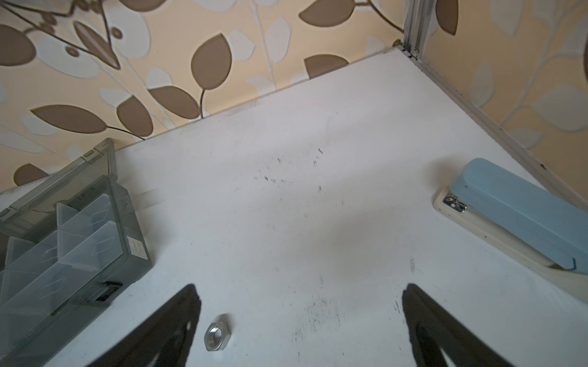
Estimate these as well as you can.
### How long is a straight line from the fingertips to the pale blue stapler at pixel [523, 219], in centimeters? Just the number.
21.2

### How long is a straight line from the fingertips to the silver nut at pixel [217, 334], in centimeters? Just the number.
20.4

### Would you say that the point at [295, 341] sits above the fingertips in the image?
no

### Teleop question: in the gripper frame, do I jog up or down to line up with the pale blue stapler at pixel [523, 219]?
down

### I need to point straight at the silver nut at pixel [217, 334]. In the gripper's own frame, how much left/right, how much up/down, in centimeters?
left 9.4, down 16.5

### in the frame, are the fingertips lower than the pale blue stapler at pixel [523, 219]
yes

